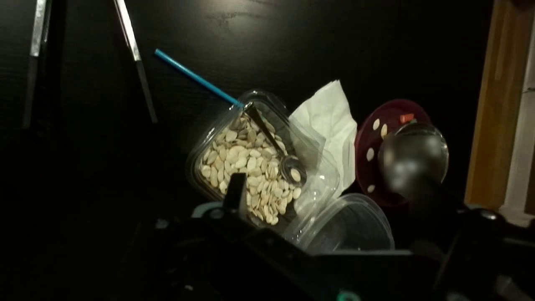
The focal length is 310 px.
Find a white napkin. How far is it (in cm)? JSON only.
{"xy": [322, 113], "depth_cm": 46.8}
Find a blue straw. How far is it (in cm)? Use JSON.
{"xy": [160, 54], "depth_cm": 36.6}
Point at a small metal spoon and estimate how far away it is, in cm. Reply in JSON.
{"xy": [292, 166], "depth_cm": 43.7}
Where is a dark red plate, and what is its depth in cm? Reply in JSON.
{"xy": [398, 107], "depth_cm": 52.8}
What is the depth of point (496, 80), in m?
1.789
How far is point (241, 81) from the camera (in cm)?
41.5
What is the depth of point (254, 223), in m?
0.410
